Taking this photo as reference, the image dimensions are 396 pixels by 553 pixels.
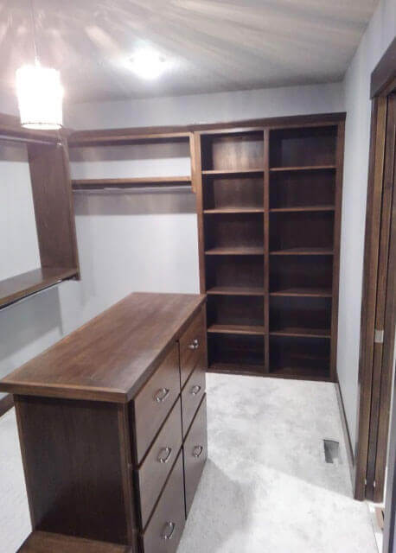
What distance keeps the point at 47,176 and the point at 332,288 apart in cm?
208

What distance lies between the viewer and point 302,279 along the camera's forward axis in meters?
3.13

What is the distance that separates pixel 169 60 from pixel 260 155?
1069 mm

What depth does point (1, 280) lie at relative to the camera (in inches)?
104

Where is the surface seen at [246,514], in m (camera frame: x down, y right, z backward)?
(1.04, 0.21, -1.85)

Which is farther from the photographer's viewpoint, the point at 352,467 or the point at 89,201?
the point at 89,201

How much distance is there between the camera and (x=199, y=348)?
1979 mm

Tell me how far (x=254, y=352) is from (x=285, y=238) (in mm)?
930

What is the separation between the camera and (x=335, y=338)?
2.94 m

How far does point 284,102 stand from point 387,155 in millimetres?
1497

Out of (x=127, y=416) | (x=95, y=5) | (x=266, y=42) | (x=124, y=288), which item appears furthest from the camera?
(x=124, y=288)

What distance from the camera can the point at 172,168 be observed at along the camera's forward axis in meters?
3.19

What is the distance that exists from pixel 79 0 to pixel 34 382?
4.05 ft

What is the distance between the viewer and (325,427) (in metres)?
2.49

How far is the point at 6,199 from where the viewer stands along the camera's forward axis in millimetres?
2695

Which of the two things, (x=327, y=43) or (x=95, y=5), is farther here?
(x=327, y=43)

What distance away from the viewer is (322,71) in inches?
97.5

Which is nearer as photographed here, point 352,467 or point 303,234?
point 352,467

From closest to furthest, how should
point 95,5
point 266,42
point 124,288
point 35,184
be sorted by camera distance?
point 95,5, point 266,42, point 35,184, point 124,288

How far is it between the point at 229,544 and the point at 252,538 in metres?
0.10

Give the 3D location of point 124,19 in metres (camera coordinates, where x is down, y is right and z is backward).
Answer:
(-0.96, -0.27, -1.58)

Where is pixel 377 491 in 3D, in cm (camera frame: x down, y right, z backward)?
(96, 80, -189)

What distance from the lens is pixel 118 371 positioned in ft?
4.13
